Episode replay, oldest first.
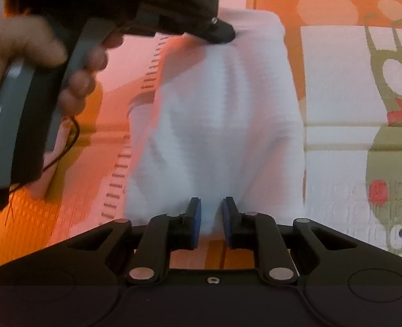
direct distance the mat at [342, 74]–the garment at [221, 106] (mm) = 127
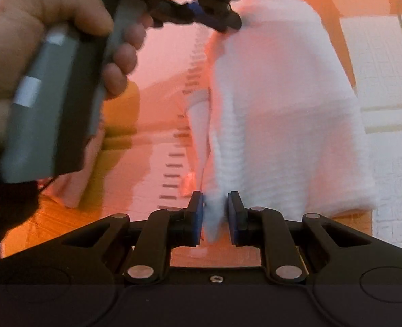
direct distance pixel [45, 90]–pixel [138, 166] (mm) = 184
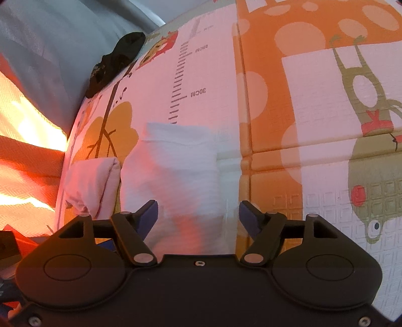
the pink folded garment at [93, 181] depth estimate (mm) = 295
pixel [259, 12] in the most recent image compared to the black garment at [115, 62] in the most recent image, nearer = pixel [259, 12] in the most recent image
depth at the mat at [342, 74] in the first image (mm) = 180
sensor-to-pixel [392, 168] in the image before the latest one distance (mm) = 154
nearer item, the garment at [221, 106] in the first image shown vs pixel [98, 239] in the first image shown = pixel [98, 239] in the first image shown
